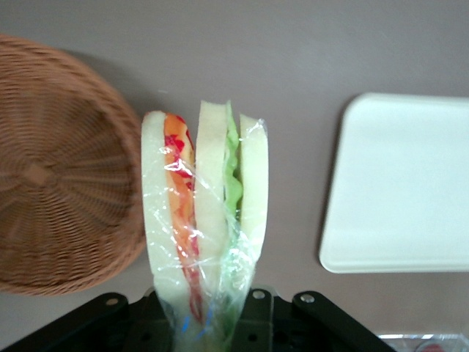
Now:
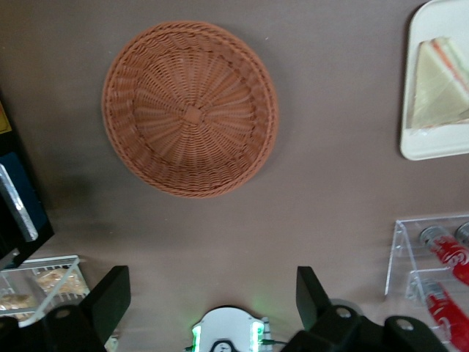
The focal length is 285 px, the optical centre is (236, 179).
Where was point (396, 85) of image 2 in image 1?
[322, 182]
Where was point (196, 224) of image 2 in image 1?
[35, 319]
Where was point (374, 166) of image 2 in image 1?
[287, 272]
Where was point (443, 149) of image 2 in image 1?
[365, 262]
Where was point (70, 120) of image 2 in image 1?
out of view
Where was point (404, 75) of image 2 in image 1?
[332, 172]
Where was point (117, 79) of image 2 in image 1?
out of view
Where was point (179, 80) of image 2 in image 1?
[20, 122]
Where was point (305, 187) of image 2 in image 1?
hidden
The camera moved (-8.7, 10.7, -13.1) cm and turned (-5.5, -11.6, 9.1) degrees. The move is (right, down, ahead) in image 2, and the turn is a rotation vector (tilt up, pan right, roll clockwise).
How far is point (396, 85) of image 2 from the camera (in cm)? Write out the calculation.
In image 1: (322, 182)
Lens distortion: small
With the camera's turn undone = (322, 182) rotated by (5.5, 11.6, -9.1) degrees = (388, 134)
Parallax in y = 134 - 85 = 49 px
Pixels from centre = 134 - 179 = -45 px
Depth = (focal length × move down - pixels from centre × move ahead) / parallax = (285 × 10.7 - (-45) × (-13.1)) / 49 = (3049.5 - 589.5) / 49 = 2460 / 49 = 50.2 cm
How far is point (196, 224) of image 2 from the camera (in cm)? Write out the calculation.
In image 1: (35, 319)
Lens distortion: small
With the camera's turn undone = (35, 319) rotated by (5.5, 11.6, -9.1) degrees = (136, 296)
Parallax in y = 296 - 224 = 72 px
Pixels from centre = 296 - 179 = 117 px
Depth = (focal length × move down - pixels from centre × move ahead) / parallax = (285 × 10.7 - 117 × (-13.1)) / 72 = (3049.5 - (-1532.7)) / 72 = 4582.2 / 72 = 63.6 cm
